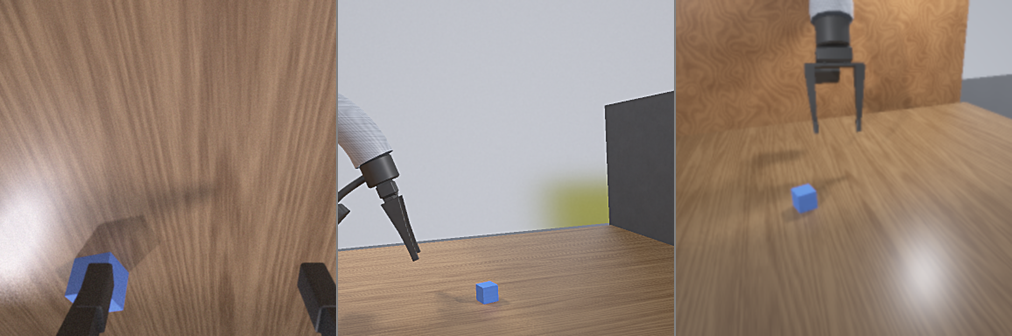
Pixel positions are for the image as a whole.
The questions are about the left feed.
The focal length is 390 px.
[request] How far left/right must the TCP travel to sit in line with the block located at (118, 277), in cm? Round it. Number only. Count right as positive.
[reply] -5
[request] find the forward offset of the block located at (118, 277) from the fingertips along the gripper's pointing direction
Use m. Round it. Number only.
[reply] 0.10
